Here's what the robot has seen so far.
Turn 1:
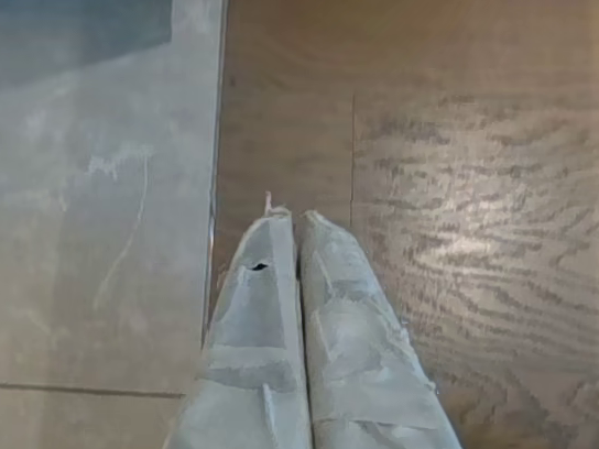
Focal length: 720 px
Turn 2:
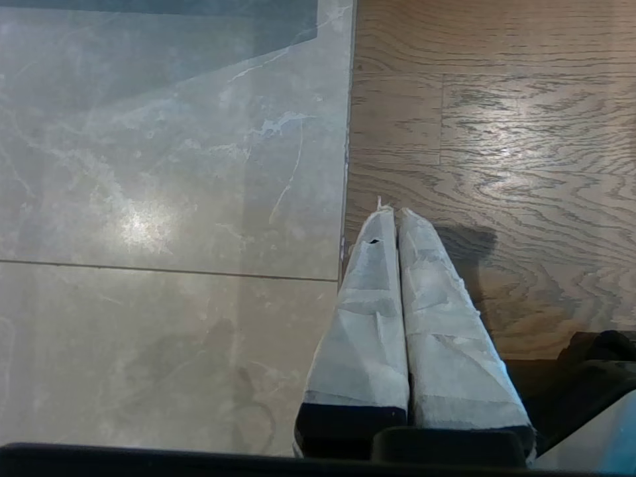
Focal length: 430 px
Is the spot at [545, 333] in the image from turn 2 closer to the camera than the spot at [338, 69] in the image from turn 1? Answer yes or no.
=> yes
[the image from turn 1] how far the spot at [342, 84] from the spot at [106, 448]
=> 16.2 inches
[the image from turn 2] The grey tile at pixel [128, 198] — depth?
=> 25.2 inches
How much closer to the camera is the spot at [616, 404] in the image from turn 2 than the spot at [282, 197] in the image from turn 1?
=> 14.3 inches
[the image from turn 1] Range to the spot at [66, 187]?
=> 26.1 inches
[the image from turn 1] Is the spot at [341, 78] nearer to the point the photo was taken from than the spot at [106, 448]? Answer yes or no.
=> no
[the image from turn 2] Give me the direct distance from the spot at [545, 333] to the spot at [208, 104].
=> 22.9 inches
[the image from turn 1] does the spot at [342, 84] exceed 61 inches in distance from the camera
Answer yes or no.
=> no
